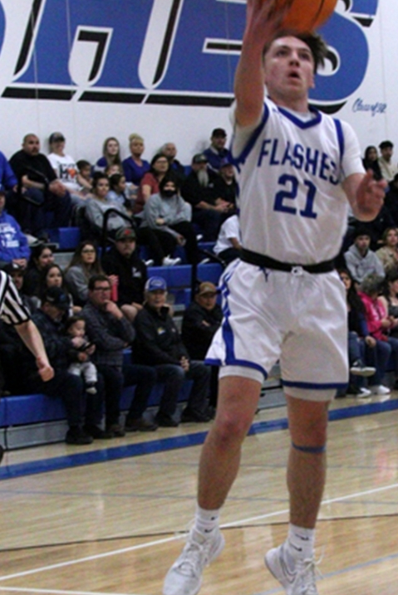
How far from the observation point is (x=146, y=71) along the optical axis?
1824cm

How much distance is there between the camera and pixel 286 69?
15.6ft

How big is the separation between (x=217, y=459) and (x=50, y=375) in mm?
2779

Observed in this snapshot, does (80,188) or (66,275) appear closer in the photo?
(66,275)

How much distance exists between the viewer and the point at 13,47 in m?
16.7

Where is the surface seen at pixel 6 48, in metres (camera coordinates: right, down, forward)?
(-2.31, -2.99, 16.60)

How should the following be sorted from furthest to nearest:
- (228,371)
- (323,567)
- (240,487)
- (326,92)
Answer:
(326,92)
(240,487)
(323,567)
(228,371)

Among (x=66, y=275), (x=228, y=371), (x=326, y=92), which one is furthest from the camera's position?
(x=326, y=92)

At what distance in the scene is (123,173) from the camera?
16.8 metres

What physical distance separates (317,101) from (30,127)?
17.0ft

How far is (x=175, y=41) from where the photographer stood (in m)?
18.6

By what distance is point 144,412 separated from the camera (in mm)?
13356

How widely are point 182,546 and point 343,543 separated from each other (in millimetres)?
923

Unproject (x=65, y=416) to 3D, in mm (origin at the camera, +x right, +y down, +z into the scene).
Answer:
(-1212, 1083, 12718)

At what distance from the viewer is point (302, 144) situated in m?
4.70

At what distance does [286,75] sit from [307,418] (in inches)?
47.2

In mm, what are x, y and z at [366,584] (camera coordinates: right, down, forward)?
(730, 1254, 6079)

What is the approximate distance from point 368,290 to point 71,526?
302 inches

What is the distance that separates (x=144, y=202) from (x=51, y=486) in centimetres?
650

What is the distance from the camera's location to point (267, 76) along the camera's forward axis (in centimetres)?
487

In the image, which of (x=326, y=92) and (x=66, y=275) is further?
(x=326, y=92)

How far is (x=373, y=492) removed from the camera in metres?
8.84

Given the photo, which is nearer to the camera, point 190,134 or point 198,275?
point 198,275
